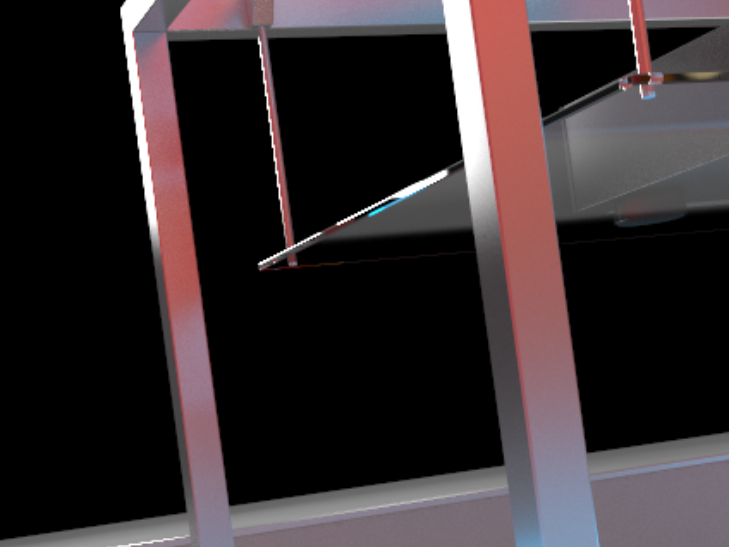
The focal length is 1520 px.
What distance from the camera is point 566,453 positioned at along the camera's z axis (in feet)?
1.95

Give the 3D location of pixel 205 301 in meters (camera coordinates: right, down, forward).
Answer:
(-0.28, 0.05, 2.66)

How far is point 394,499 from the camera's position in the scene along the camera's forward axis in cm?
206

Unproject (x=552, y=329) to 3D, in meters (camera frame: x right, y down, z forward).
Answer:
(0.07, 0.02, 0.60)

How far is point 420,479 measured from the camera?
271cm

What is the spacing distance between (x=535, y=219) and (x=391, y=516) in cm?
131

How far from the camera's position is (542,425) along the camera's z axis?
0.59 meters

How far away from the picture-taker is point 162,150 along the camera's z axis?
110cm

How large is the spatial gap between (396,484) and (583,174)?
1.80 meters

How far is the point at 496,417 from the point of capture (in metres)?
2.82

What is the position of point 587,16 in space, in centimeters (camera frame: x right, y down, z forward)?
(18, -21, 125)

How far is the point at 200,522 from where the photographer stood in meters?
1.07

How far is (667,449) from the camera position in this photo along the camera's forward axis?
2527 millimetres

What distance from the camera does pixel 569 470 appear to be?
595 mm
